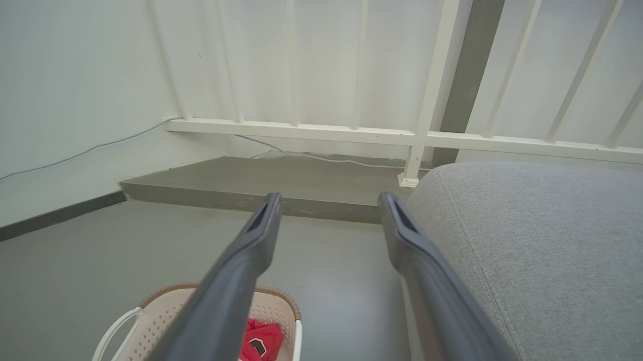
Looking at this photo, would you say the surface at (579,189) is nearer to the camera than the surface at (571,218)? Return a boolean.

False

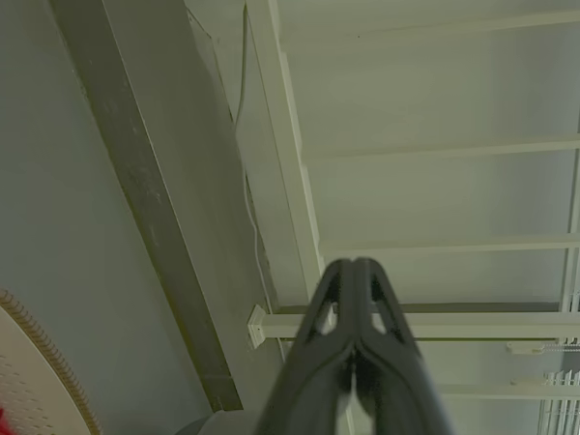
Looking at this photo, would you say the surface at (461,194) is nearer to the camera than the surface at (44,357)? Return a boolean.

False

